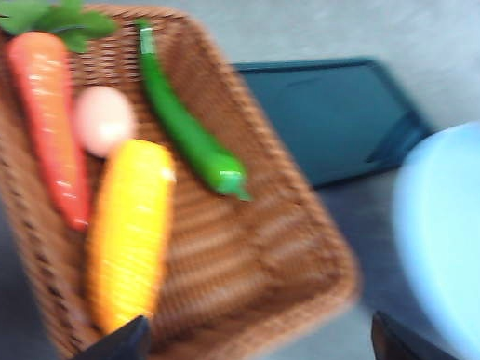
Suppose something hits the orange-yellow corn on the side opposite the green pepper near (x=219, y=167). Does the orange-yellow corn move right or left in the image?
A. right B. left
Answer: A
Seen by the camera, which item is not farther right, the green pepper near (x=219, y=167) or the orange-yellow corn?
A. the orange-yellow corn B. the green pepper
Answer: A
